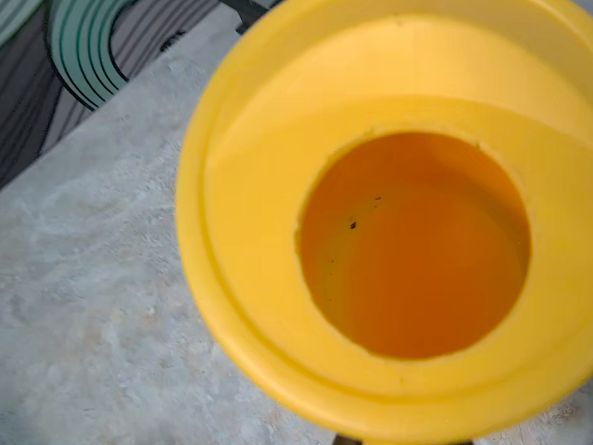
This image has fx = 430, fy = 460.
Distance to pixel (562,431) exceeds distance to pixel (208,287) by how much?
Options: 14 centimeters | 23 centimeters
14 centimeters
Would you say pixel (222,102) sits under 4 centimeters away from the camera?
Options: No | Yes
No
the depth at pixel (95,284)?
Options: 68 centimeters | 36 centimeters | 127 centimeters
36 centimeters
Which one is deeper in the image, pixel (507,135) or pixel (65,120)?
Options: pixel (507,135) | pixel (65,120)
pixel (65,120)
Find the real distance, not the image one, between pixel (294,28) and pixel (507,135).
Options: 4 centimeters | 6 centimeters | 9 centimeters
4 centimeters
